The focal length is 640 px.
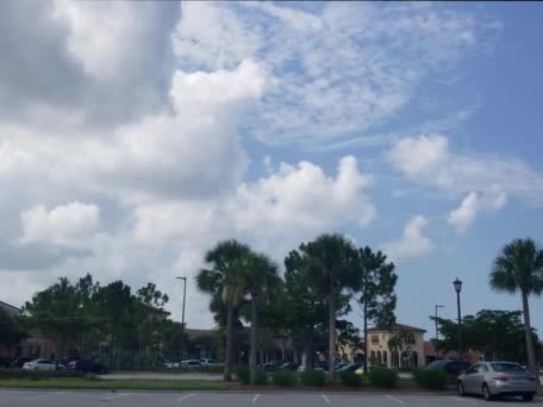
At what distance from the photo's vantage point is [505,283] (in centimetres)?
3308

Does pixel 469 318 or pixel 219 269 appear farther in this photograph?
pixel 469 318

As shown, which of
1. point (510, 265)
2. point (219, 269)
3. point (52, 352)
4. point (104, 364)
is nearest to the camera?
point (510, 265)

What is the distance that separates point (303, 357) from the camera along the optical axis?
7262cm

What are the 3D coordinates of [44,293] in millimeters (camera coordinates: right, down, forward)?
(-24412, 9697, 69747)

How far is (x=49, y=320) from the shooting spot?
5607 cm

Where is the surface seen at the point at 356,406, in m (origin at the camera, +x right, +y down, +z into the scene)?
(2.76, 6.60, 20.80)

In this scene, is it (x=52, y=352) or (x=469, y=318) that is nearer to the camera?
(x=469, y=318)

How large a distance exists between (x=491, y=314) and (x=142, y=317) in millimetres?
34551

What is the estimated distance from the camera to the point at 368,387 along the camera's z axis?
3001 cm

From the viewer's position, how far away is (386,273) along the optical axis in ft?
180

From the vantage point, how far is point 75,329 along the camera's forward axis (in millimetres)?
56738

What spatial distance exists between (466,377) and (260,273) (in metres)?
14.7

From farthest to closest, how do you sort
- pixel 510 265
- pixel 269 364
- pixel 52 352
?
pixel 52 352 > pixel 269 364 > pixel 510 265

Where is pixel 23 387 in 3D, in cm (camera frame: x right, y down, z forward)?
(-1049, 779, 2741)

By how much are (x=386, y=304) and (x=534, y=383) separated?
1255 inches

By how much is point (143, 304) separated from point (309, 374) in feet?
131

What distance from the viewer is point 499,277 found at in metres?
33.2

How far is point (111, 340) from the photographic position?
6600 centimetres

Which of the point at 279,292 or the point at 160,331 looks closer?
the point at 279,292

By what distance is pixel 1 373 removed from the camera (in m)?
34.6

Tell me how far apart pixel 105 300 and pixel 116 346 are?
4929 millimetres

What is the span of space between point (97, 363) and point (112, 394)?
27.9 meters
